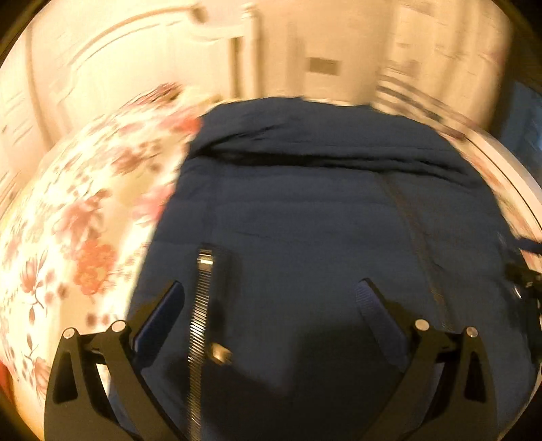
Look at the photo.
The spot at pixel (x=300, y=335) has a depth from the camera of 13.2 cm.
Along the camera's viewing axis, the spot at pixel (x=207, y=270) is 16.9 cm out.
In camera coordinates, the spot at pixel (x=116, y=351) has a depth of 4.8 cm.
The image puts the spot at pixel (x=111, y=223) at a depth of 19.8 cm.
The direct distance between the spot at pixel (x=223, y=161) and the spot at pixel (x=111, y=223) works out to 17.0 cm.
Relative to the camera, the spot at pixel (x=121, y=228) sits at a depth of 20.3 cm.
